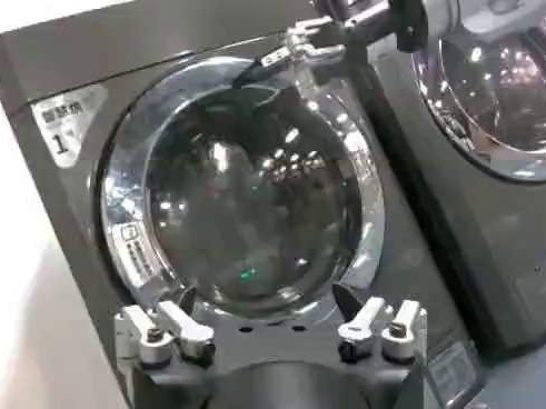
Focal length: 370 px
Length of the straight line joining point column 274, row 141 and point column 237, row 138, in inches? Answer: 3.0 inches
Do you think point column 354, row 40 or point column 502, row 298 is closer to the camera? Answer: Point column 354, row 40
How far back from the lens is point column 417, row 36, in inches? Answer: 14.5 inches
How far is point column 417, row 36 away from point column 53, row 80, in inches? Answer: 23.3 inches
Who's farther from the camera here, point column 274, row 141 or point column 53, row 80? Answer: Point column 274, row 141
Distance, point column 354, row 40 to point column 502, row 298, in inches? Answer: 28.3 inches
Estimate depth: point column 237, row 138. I need it in inches. Answer: 29.7 inches
